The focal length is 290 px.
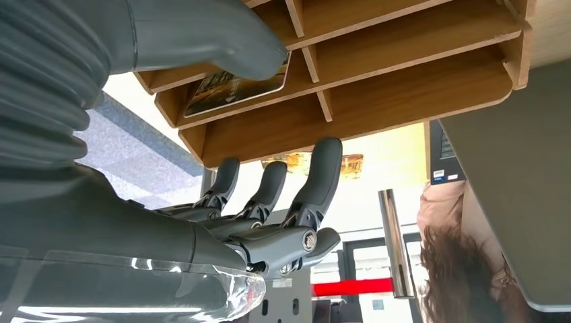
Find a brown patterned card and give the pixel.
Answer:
[236,87]

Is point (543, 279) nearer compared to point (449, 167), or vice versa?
point (543, 279)

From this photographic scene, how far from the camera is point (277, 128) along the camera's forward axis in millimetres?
200

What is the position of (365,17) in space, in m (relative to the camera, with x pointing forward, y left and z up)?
(0.139, -0.039, 0.071)

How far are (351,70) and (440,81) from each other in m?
0.054

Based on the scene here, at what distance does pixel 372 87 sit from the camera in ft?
0.606

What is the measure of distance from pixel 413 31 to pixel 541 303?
0.525 ft

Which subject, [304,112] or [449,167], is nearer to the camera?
[304,112]

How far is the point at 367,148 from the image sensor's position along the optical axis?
1.484 feet

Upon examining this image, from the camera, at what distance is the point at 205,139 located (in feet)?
0.733

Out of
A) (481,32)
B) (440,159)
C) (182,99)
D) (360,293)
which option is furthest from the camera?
(360,293)

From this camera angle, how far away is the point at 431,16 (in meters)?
0.160

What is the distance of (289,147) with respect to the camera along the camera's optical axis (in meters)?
0.189

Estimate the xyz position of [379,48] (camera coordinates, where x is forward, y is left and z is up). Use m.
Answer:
(0.162, -0.053, 0.066)

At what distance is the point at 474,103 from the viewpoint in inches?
6.07

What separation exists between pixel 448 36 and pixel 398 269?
39.58 inches

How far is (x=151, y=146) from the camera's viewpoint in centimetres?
180.6

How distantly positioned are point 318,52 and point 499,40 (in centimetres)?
9.3
